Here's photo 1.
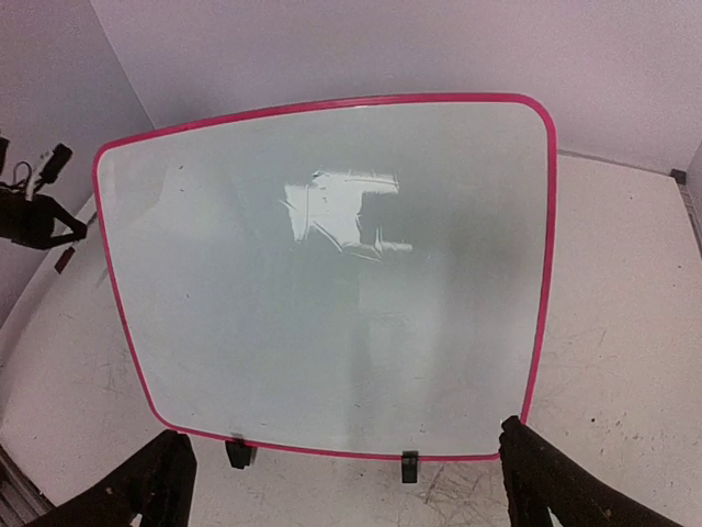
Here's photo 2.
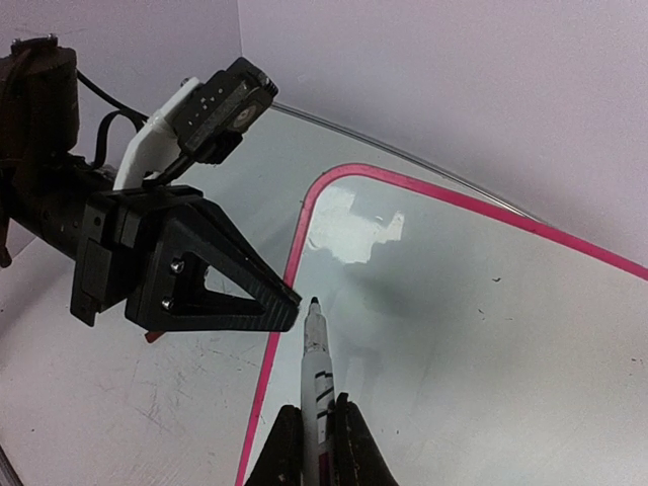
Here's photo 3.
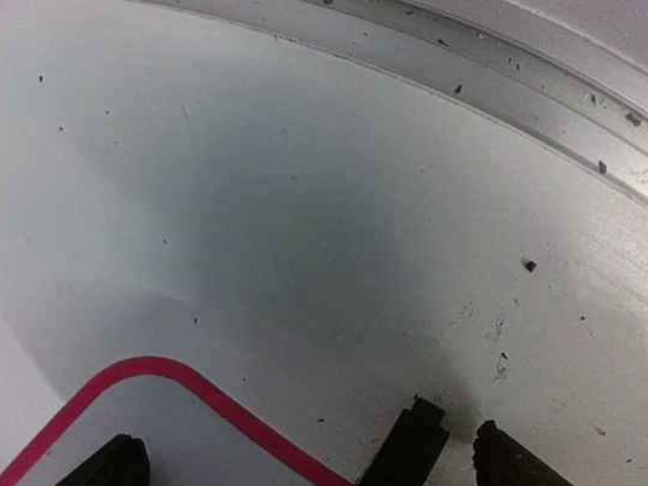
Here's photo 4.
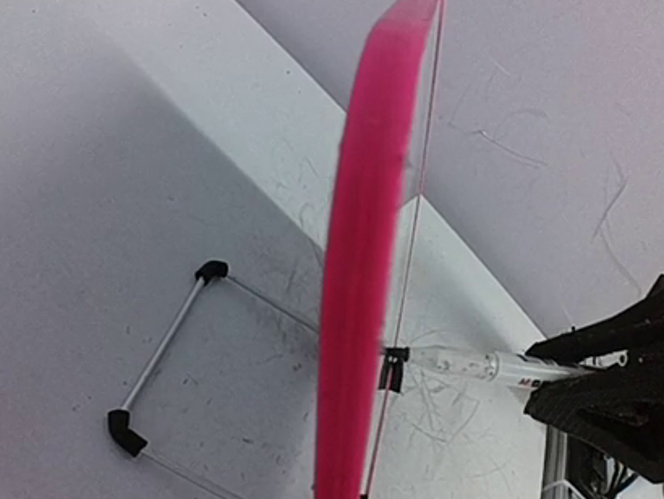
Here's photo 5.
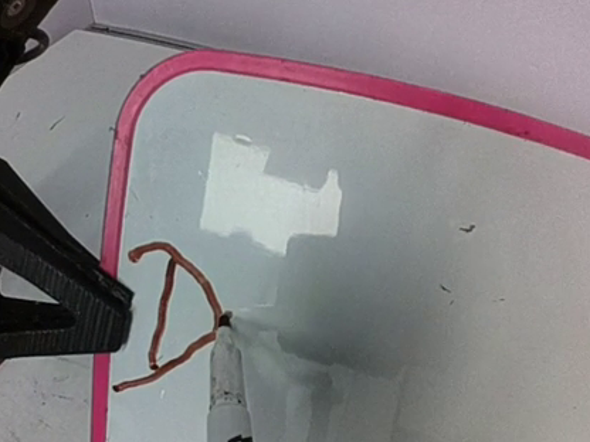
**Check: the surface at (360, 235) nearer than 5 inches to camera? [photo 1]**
no

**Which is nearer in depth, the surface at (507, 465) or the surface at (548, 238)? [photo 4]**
the surface at (507, 465)

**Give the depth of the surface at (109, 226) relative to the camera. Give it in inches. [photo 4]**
13.5 inches

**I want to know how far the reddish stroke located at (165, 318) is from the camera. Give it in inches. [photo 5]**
5.5 inches

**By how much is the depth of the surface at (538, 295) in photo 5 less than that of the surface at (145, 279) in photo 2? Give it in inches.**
1.4 inches

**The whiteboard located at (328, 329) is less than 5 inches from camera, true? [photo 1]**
no

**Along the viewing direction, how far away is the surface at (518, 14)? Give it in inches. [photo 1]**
15.6 inches

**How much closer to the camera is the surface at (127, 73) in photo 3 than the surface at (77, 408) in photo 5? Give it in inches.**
6.5 inches

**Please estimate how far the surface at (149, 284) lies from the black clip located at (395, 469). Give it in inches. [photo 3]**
4.3 inches

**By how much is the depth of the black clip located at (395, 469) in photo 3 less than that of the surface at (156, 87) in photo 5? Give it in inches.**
0.9 inches

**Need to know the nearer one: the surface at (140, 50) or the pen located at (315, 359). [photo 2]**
the pen located at (315, 359)

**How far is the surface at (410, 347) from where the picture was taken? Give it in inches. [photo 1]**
10.2 inches

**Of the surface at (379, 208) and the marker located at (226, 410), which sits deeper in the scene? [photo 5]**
the surface at (379, 208)

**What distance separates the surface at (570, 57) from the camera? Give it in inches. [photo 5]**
17.3 inches

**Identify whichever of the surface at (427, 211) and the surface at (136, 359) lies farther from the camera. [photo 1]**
the surface at (136, 359)

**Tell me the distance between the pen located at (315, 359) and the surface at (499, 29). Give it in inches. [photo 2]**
19.8 inches

